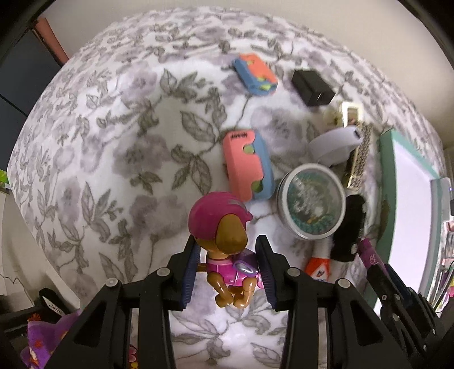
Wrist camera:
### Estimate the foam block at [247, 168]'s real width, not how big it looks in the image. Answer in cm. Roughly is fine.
Best guess: 4 cm.

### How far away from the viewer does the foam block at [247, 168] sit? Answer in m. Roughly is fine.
0.16 m from the camera.

